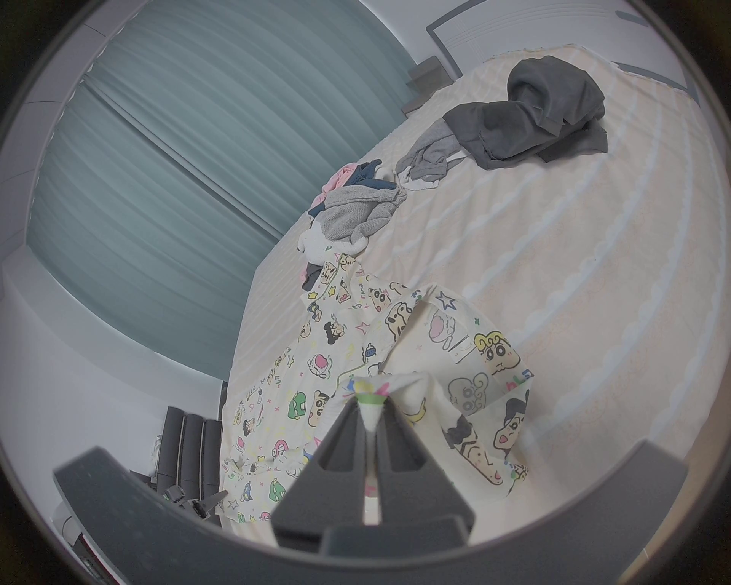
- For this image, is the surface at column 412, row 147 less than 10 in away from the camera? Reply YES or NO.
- NO
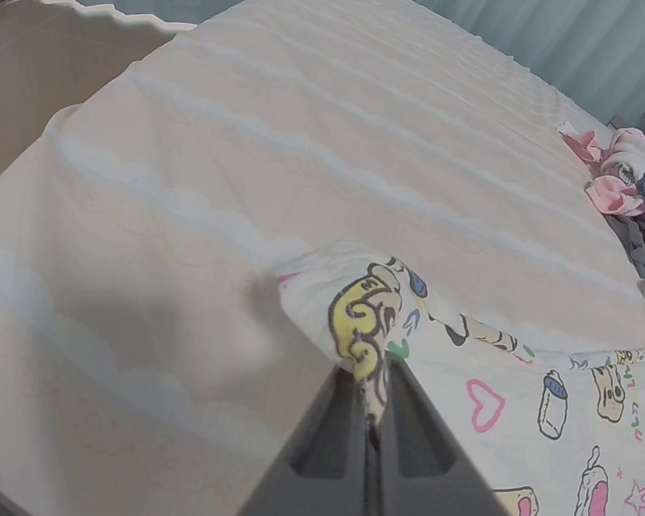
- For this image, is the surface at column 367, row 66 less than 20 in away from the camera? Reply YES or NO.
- YES
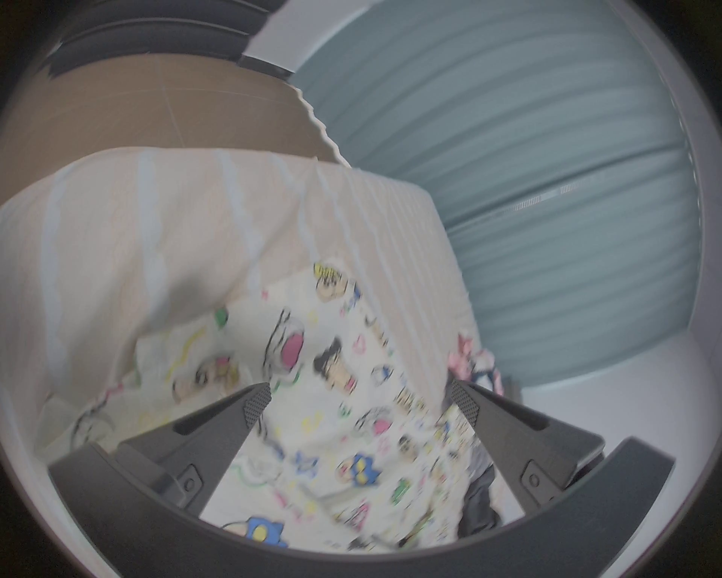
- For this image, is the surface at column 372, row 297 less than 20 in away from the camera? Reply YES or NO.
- YES
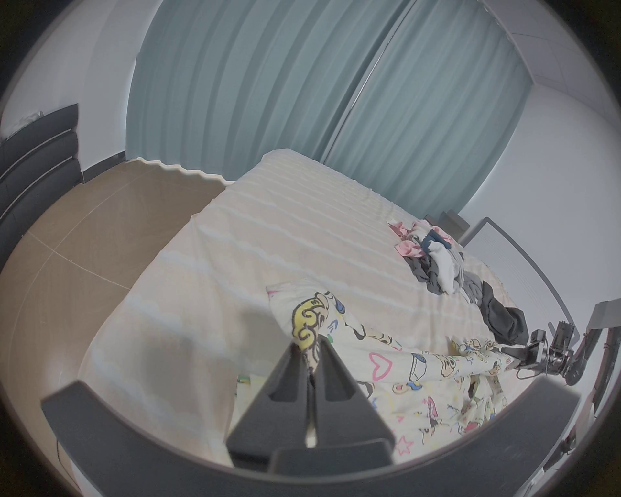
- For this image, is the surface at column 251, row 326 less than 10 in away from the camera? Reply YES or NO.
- YES
